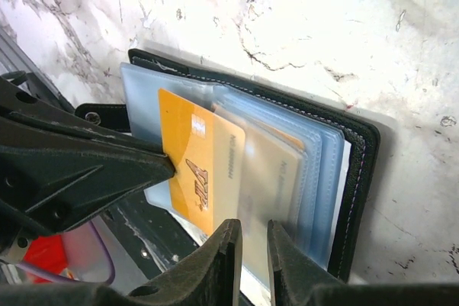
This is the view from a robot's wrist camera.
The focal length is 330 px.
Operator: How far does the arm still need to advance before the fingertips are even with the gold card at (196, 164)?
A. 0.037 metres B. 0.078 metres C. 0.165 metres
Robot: A.
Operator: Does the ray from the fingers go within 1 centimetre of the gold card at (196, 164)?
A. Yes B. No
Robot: B.
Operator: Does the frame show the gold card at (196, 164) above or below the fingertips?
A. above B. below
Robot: A.
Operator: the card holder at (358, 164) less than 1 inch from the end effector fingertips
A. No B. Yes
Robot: A.
